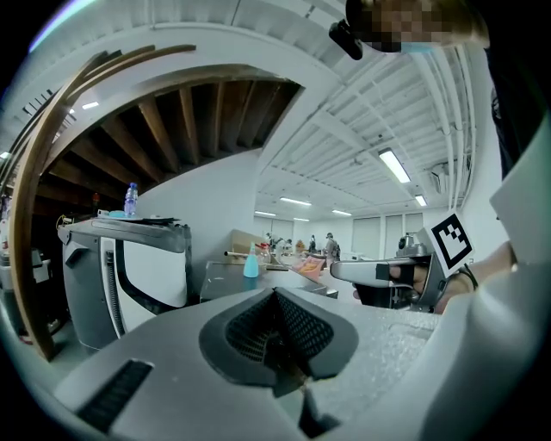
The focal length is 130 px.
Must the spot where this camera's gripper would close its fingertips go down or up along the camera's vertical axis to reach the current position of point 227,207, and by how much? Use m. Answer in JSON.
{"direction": "up", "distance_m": 0.245}

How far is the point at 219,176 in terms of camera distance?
179.3 centimetres

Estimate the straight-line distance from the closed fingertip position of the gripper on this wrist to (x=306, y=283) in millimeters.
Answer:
662

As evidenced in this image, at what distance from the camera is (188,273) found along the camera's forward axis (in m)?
1.272

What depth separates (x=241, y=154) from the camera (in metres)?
1.953

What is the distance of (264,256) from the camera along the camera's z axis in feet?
4.421

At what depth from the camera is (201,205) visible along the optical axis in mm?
1676

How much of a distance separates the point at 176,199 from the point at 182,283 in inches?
55.34

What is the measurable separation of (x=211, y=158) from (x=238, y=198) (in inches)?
28.42

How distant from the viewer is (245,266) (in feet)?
2.342

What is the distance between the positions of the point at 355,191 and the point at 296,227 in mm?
2929

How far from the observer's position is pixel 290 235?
5.786m

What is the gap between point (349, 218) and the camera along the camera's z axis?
5.297 meters

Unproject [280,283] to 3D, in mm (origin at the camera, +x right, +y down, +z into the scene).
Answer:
(30, 339, 645)

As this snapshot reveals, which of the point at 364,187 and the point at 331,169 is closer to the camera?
the point at 331,169

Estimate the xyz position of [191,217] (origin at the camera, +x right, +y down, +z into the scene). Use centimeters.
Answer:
(-114.1, -3.4, 160.5)

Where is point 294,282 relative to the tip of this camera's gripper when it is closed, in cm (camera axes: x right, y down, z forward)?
(10.2, 29.9, 57.8)

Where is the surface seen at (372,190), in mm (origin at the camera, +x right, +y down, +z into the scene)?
(2802, -839, 3149)

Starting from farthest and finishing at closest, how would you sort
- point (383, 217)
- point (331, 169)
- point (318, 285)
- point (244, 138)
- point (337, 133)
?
point (383, 217), point (331, 169), point (244, 138), point (337, 133), point (318, 285)

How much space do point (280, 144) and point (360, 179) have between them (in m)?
2.269

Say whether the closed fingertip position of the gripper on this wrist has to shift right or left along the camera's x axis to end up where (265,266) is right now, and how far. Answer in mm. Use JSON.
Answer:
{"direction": "left", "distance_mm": 79}

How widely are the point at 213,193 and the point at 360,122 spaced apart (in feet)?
7.540

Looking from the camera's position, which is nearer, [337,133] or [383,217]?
[337,133]

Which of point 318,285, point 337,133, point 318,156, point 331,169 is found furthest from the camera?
point 331,169

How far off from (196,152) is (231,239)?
125.7 centimetres

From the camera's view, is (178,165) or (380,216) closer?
(178,165)

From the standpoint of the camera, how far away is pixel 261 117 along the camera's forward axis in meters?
1.284
